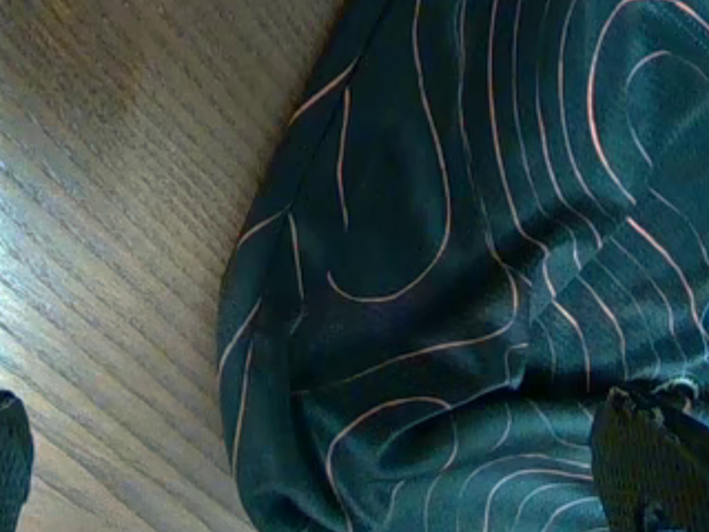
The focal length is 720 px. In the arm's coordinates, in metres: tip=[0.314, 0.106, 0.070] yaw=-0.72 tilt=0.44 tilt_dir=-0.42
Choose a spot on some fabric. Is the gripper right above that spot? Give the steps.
Fabric: pixel (577, 211)
Going straight down, the gripper lands at: (161, 210)
Gap right in the image ~ 0.120 m
Gap up in the image ~ -0.016 m
Image right, in the arm's axes = (cos(yaw), sin(yaw)) = (cos(-0.72), sin(-0.72)) = (0.752, -0.659)
Image up, in the arm's axes = (-sin(yaw), cos(yaw)) = (0.659, 0.752)
Move = gap right * image right + gap up * image up = 0.120 * (0.752, -0.659) + (-0.016) * (0.659, 0.752) = (0.080, -0.091) m
Goal = tip + move = (0.314, 0.106) + (0.080, -0.091) = (0.394, 0.015) m
Distance to move = sqrt(0.080**2 + (-0.091)**2) = 0.121 m
Lined up (within 0.02 m)? 0.121 >= 0.02, so no
